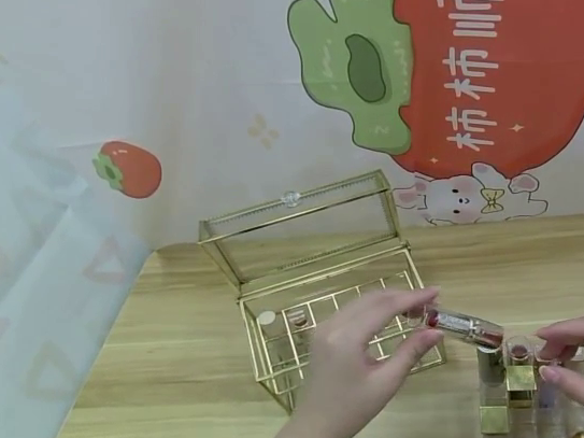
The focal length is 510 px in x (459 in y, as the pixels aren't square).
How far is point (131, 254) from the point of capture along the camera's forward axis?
2.624 ft

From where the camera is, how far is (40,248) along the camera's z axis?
2.223ft

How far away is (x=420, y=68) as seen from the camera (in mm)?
542

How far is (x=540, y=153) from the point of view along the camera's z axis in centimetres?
54.7

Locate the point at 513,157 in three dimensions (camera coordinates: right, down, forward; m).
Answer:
(0.259, -0.082, 0.562)

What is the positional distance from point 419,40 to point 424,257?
28.8 cm

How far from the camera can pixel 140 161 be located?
633 mm

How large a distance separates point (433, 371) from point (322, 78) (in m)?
0.367

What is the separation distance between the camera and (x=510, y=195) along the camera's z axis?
0.616 metres

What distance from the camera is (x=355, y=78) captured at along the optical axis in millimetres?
523

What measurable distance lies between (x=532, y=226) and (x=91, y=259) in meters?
0.583

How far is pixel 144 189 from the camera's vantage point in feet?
2.172

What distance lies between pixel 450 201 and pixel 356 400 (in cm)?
39.5

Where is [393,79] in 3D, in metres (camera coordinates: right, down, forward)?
(0.103, -0.157, 0.513)

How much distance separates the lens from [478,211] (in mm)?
650

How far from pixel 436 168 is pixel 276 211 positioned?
24.2cm

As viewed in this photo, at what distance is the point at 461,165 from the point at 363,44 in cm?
20.7

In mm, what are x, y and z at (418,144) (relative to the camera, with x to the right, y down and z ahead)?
(156, -104, 616)
